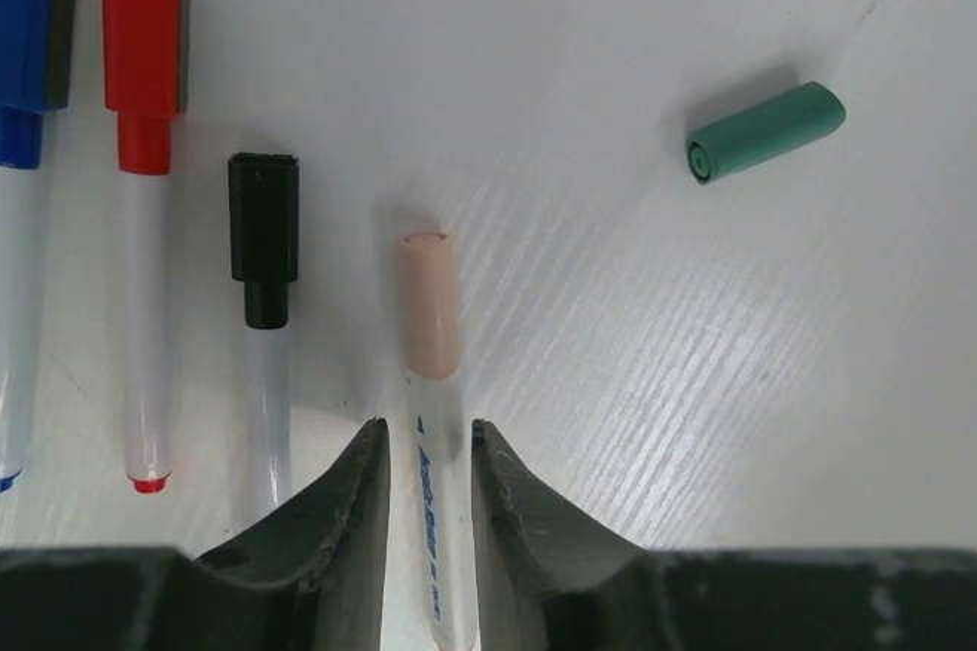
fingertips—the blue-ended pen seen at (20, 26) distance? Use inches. About 4.2 inches
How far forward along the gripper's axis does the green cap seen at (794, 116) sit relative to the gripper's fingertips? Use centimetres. About 4.4 centimetres
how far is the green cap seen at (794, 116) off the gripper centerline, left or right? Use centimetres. Right: 7.8 centimetres
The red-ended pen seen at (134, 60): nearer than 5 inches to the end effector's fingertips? Yes
